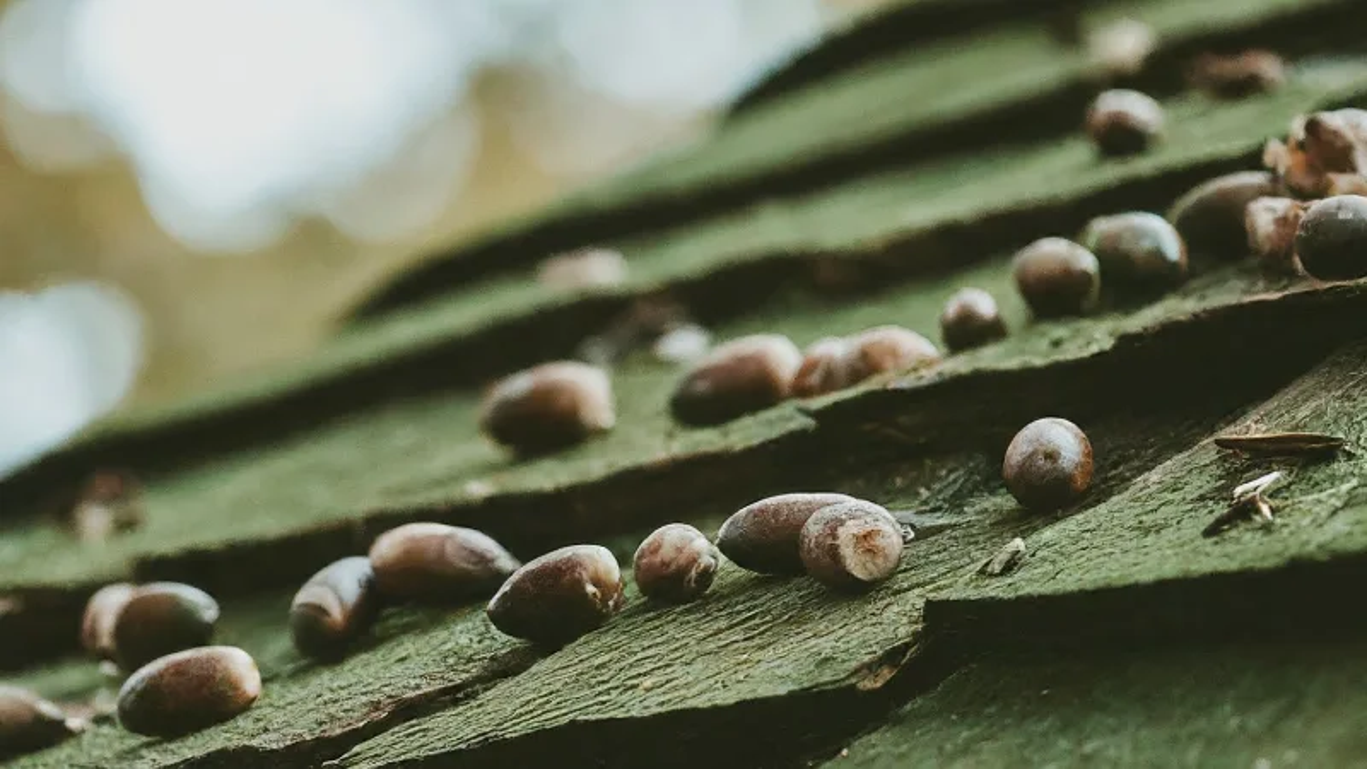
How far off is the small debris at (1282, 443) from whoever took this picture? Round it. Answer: About 23 centimetres
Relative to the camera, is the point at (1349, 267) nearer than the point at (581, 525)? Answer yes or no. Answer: Yes
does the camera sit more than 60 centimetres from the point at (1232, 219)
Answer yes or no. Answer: No
